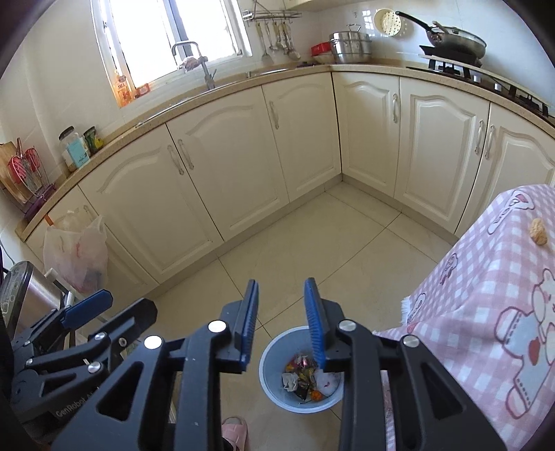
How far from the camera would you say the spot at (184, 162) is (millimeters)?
748

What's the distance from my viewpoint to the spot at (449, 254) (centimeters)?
27.6

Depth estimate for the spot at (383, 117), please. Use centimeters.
81.2

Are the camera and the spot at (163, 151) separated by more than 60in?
no

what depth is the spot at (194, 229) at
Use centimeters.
93.0

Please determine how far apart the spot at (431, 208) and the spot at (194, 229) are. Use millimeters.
1149

